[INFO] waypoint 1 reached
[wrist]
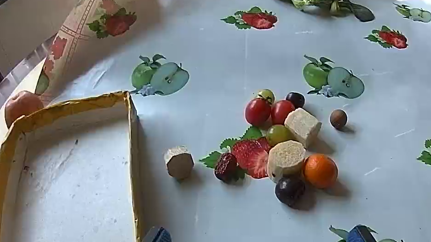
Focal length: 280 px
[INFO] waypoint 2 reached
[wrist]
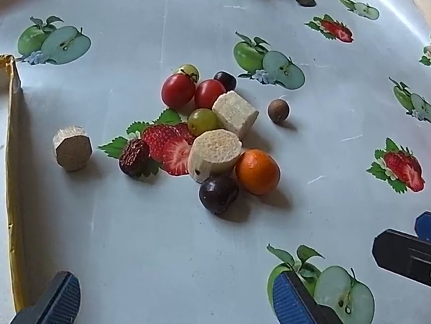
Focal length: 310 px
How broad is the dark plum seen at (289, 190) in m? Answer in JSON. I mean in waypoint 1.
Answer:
{"value_m": 0.028}
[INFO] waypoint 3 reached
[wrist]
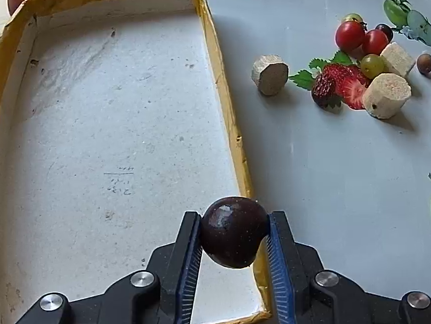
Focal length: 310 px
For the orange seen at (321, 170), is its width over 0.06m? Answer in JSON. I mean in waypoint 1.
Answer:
{"value": false}
